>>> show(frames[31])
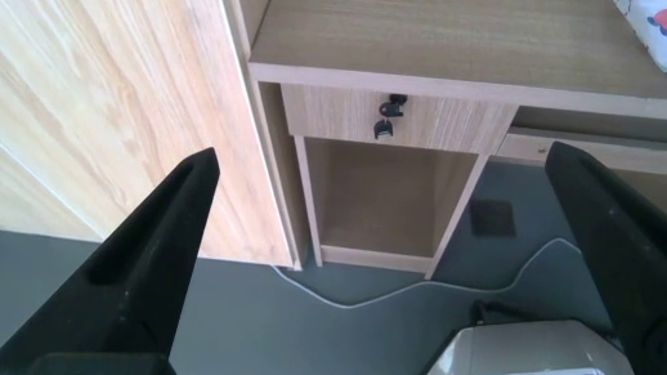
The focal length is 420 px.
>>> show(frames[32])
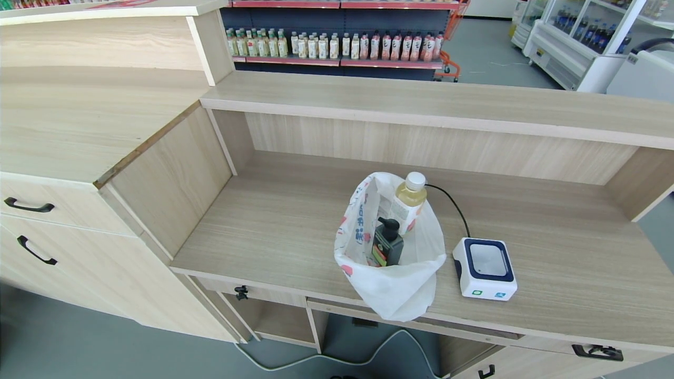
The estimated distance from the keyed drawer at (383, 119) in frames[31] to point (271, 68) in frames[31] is 15 centimetres.
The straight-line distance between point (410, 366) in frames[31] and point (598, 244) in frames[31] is 95 centimetres.
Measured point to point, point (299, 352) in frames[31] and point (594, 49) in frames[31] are 83 centimetres apart.
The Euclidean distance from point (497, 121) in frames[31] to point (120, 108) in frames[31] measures 50 centimetres.
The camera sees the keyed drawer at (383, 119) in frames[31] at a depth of 54 centimetres.
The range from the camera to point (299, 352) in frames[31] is 99 centimetres.
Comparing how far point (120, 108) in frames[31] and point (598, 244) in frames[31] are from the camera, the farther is point (120, 108) in frames[31].
